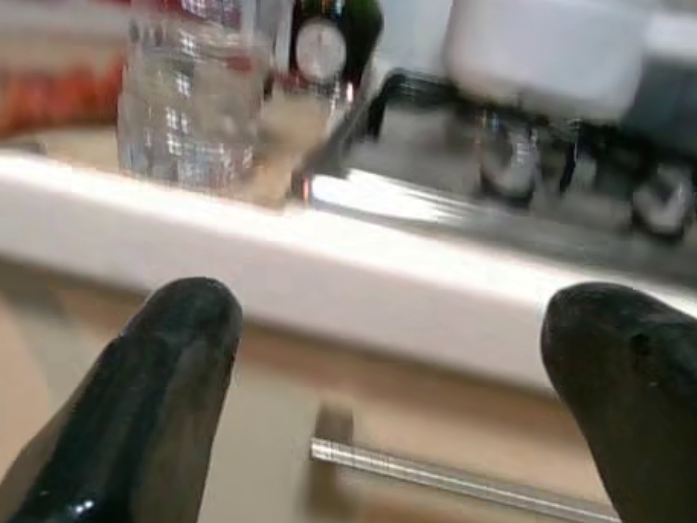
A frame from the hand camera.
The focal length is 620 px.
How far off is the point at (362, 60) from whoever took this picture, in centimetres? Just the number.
64.7
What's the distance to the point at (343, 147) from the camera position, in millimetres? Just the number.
323
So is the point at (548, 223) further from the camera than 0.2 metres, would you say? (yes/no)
Yes.
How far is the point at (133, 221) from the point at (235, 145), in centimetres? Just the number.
5.4
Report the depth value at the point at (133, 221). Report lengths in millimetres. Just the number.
235
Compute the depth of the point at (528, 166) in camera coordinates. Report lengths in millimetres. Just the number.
298
